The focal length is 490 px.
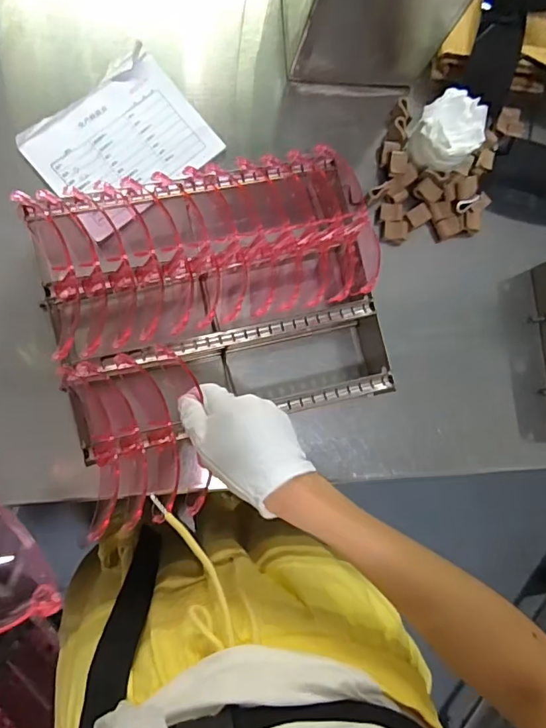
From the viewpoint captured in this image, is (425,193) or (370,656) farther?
(425,193)

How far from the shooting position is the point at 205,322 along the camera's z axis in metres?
0.52

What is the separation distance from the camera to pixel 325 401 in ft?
1.57

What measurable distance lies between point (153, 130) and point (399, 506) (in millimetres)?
1666

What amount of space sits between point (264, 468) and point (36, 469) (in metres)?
0.48

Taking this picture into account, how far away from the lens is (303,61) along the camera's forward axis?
56.9 cm

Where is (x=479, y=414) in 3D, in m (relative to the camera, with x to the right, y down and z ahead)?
(0.288, 0.074, 0.700)

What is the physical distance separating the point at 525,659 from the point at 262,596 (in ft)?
0.62

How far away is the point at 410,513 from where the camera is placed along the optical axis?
1.84 m

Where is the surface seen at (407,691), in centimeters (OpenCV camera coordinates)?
(10.1, 24.6, 35.1)

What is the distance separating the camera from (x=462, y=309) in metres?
0.71

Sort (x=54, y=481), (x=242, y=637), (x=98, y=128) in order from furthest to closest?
(x=54, y=481), (x=98, y=128), (x=242, y=637)

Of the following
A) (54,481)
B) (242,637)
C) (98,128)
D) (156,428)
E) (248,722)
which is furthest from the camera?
(54,481)

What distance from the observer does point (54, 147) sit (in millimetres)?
509

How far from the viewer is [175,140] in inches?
21.30

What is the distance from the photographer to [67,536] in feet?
3.32

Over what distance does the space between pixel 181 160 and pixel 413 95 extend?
29.1 cm

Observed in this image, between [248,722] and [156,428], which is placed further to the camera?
[156,428]

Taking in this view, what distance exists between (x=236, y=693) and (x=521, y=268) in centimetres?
58.8

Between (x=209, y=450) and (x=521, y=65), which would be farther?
(x=521, y=65)

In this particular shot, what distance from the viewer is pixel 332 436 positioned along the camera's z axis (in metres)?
0.54

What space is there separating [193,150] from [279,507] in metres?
0.40

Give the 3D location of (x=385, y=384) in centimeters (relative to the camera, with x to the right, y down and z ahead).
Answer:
(11.0, 2.3, 49.1)
